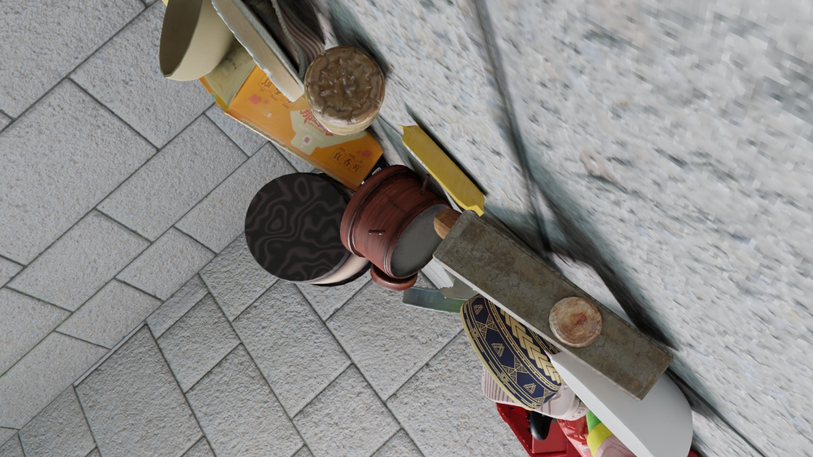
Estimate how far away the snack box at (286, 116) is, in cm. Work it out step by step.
Opposite edges: (216, 66), (369, 173)
Physical span ~ 22.6 cm
Span in pixels = sqrt((369 - 216)**2 + (173 - 66)**2) = 187 px
Focal length ~ 580 px
Distance = focal length * physical span / span in pixels = 580 * 22.6 / 187 = 70.1 cm
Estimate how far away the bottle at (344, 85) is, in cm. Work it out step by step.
Opposite edges: (344, 46), (344, 135)
Physical span ~ 7.6 cm
Span in pixels = 135 - 46 = 89 px
Distance = focal length * physical span / span in pixels = 580 * 7.6 / 89 = 49.5 cm
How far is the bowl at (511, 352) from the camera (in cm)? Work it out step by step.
Opposite edges: (460, 309), (558, 390)
Physical span ~ 11.4 cm
Span in pixels = sqrt((558 - 460)**2 + (390 - 309)**2) = 127 px
Distance = focal length * physical span / span in pixels = 580 * 11.4 / 127 = 52.1 cm
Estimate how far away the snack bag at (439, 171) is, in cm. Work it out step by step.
Opposite edges: (401, 125), (482, 215)
Physical span ~ 9.7 cm
Span in pixels = sqrt((482 - 401)**2 + (215 - 125)**2) = 121 px
Distance = focal length * physical span / span in pixels = 580 * 9.7 / 121 = 46.5 cm
